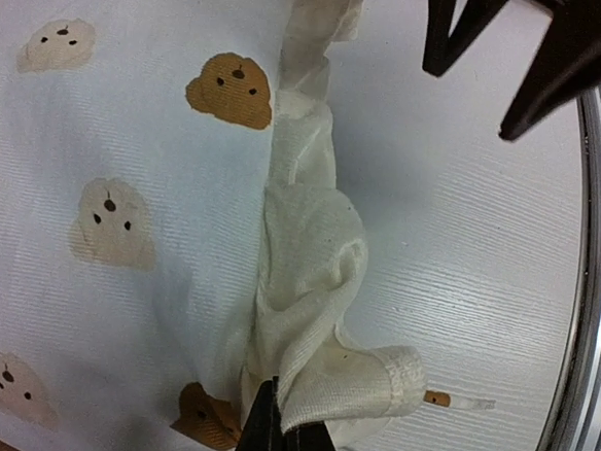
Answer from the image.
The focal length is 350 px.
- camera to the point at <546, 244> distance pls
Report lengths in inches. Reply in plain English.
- In camera coordinates, the point at <546, 244> has a depth of 11.3in.
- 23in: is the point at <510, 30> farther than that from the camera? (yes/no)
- no
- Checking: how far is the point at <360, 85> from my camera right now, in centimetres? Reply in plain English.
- The point at <360, 85> appears at a camera distance of 34.8cm.
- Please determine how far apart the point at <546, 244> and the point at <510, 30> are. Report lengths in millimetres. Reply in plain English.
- The point at <546, 244> and the point at <510, 30> sit about 298mm from each other.
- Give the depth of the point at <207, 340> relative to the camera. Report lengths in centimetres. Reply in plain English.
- In camera coordinates, the point at <207, 340> has a depth of 11.6cm.
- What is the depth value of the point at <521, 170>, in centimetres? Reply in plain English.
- The point at <521, 170> appears at a camera distance of 31.1cm.
